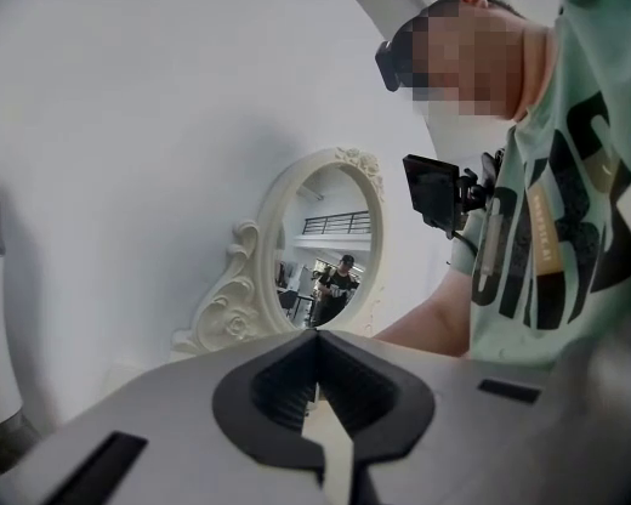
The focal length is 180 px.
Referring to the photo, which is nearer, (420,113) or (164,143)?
(164,143)

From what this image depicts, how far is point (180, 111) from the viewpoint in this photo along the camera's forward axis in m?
0.296

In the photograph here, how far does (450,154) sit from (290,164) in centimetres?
565.0

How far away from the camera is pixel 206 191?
14.44 inches

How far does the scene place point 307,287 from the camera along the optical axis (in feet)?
1.855

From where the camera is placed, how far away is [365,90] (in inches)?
26.48

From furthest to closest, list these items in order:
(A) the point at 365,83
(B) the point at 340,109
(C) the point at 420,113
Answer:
(C) the point at 420,113
(A) the point at 365,83
(B) the point at 340,109

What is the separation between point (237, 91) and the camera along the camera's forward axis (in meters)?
0.364

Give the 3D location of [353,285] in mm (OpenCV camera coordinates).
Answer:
(150, 133, 709)

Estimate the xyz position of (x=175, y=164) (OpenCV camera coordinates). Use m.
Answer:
(-0.309, -0.189, 0.316)

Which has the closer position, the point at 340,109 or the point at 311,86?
the point at 311,86

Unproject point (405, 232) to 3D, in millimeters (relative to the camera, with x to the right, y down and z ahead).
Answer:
(483, -103, 912)

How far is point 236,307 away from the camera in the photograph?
1.290ft

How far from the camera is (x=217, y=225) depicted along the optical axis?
391 mm

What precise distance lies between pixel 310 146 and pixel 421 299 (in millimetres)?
1207

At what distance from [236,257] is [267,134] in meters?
0.342

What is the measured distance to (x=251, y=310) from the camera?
0.415 m

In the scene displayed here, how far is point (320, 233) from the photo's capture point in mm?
584

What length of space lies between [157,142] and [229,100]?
21.5 centimetres

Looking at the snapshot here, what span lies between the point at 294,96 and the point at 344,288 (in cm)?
68.5

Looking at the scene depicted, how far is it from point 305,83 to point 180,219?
1.925 feet

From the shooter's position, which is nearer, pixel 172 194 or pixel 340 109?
pixel 172 194

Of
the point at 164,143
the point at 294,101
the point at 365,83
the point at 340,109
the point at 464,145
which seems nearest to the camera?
the point at 164,143
